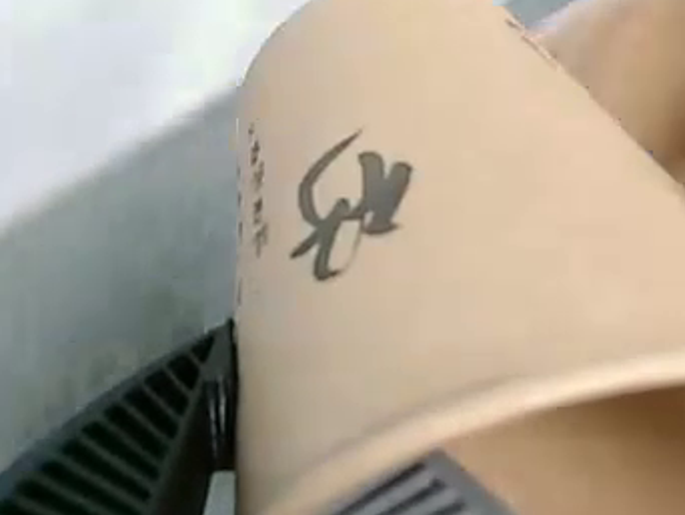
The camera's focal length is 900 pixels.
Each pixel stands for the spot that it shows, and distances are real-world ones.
(1) Let me check the distance from pixel [399, 459] to pixel [3, 361].
Solution: 0.363 m
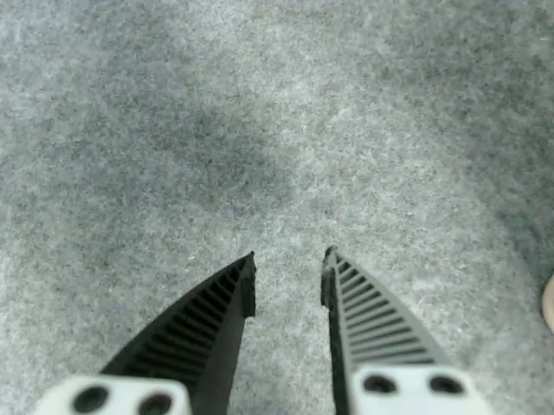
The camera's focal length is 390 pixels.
(2) Let me check the distance from pixel [459, 177] to pixel [427, 131].
Solution: 0.023 m
